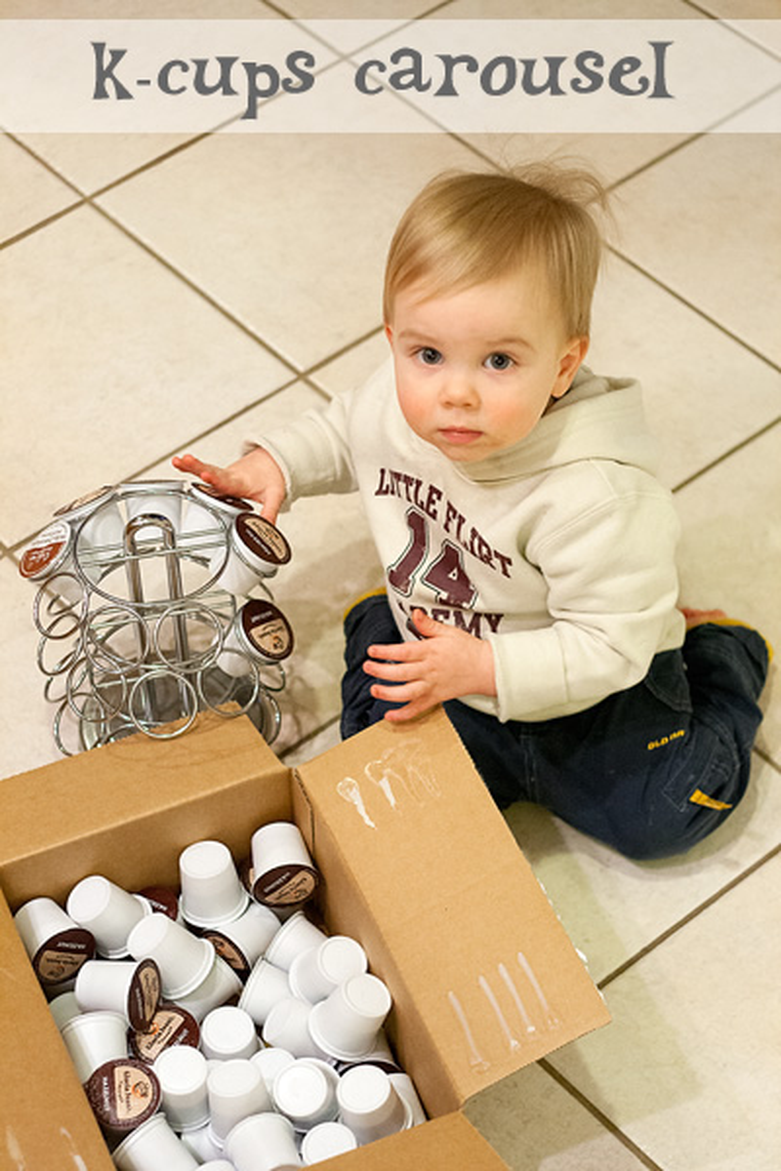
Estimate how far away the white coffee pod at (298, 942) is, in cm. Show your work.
Opposite edges: (311, 923), (272, 965)
Real size ≈ 4.1 cm
Size in pixels = √((311 - 272)² + (965 - 923)²) = 57 px
Focal length ≈ 1470 px
Distance = focal length × real size / size in pixels = 1470 × 4.1 / 57 = 105.7 cm
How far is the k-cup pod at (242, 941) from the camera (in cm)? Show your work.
Opposite edges: (221, 960), (273, 911)
Real size ≈ 5.1 cm
Size in pixels = √((273 - 221)² + (960 - 911)²) = 71 px
Distance = focal length × real size / size in pixels = 1470 × 5.1 / 71 = 105.6 cm
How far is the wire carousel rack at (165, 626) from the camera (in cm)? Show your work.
Opposite edges: (18, 561), (290, 561)
Real size ≈ 20.1 cm
Size in pixels = 290 - 18 = 272 px
Distance = focal length × real size / size in pixels = 1470 × 20.1 / 272 = 108.6 cm
